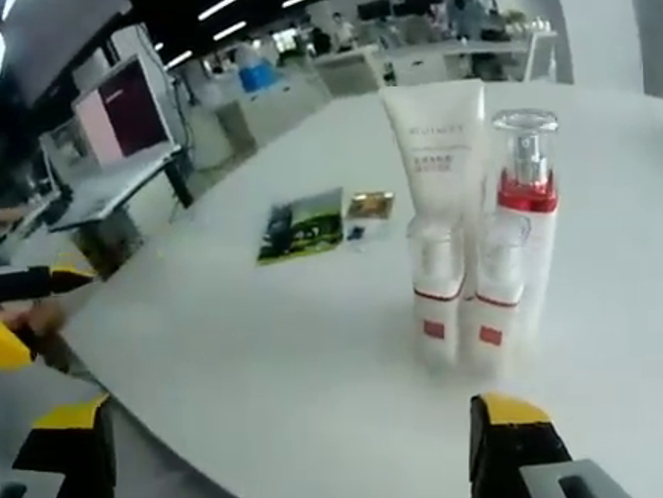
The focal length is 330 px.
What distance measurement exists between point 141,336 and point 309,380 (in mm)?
246

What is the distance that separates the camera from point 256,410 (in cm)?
23.8

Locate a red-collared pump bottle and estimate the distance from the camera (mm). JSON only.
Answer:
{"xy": [529, 199], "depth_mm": 155}

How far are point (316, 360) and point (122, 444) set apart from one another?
214 millimetres

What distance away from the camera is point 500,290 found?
0.158 m

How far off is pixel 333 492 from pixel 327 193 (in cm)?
42.7

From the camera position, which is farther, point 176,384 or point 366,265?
point 366,265

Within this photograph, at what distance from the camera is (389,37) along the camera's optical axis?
382.4 centimetres

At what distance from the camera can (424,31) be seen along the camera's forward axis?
137.58 inches

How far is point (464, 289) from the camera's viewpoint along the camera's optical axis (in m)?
0.207

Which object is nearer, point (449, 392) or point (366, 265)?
point (449, 392)

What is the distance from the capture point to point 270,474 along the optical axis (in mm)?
190

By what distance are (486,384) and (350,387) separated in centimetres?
10.4

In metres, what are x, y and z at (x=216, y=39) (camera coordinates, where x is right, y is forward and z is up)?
(-1.742, 4.276, 3.445)

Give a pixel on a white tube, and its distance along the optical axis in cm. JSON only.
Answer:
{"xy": [434, 167], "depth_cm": 18.5}

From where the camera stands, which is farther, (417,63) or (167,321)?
(417,63)

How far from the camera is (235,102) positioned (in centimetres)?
297.3

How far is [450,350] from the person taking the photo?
0.205 meters

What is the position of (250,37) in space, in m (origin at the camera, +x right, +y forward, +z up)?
(-1.200, 4.397, 3.461)
